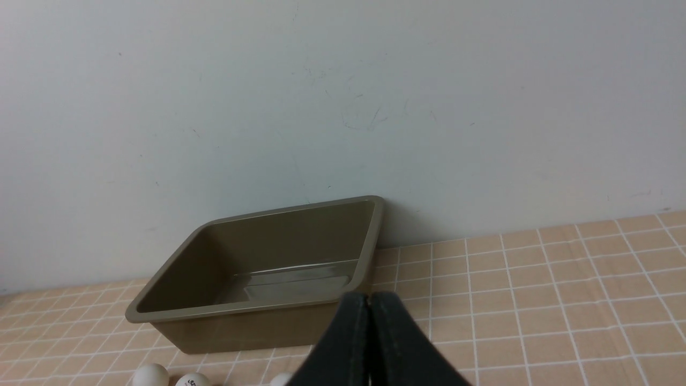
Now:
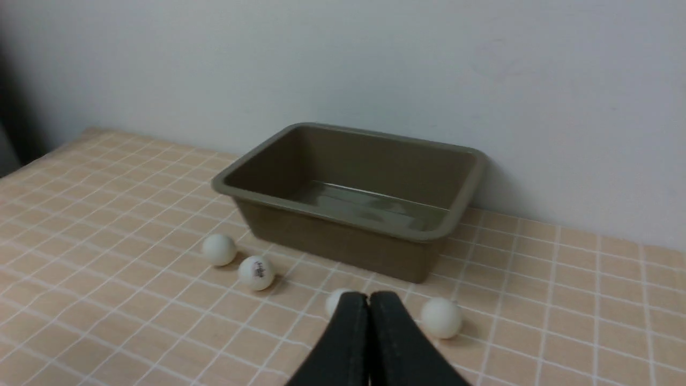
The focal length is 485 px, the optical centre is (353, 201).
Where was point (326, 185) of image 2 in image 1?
[248, 275]
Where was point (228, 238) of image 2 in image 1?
[158, 366]
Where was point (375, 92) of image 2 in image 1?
[262, 175]
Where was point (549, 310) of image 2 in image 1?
[475, 318]
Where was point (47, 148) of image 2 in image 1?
out of view
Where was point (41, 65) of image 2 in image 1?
out of view
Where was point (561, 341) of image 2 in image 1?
[492, 344]
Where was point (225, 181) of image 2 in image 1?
[138, 309]
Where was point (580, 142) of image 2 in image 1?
[450, 161]
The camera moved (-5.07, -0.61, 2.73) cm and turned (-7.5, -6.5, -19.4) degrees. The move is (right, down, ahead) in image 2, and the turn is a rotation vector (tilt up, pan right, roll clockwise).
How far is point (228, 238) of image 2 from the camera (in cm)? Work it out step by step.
Same point in image 1: (158, 366)
Lens distortion: small
Without the rotation = (158, 366) rotated by (7.5, 6.5, 19.4) degrees = (193, 234)
Shift in x = 193 - 228 = -35 px
Pixels from centre = 193 - 353 = -160 px
Depth = (focal length * move right - pixels from centre * move ahead) / shift = (485 * (-5.07) - (-160) * 2.73) / (-35) = (-2458.95 - (-436.8)) / (-35) = -2022.15 / (-35) = 57.8 cm
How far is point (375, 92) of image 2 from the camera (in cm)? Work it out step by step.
Same point in image 1: (262, 175)
Lens distortion: small
Without the rotation = (262, 175) rotated by (7.5, 6.5, 19.4) degrees = (340, 93)
Shift in x = 340 - 375 = -35 px
Pixels from centre = 340 - 353 = -13 px
Depth = (focal length * move right - pixels from centre * move ahead) / shift = (485 * (-5.07) - (-13) * 2.73) / (-35) = (-2458.95 - (-35.49)) / (-35) = -2423.46 / (-35) = 69.2 cm
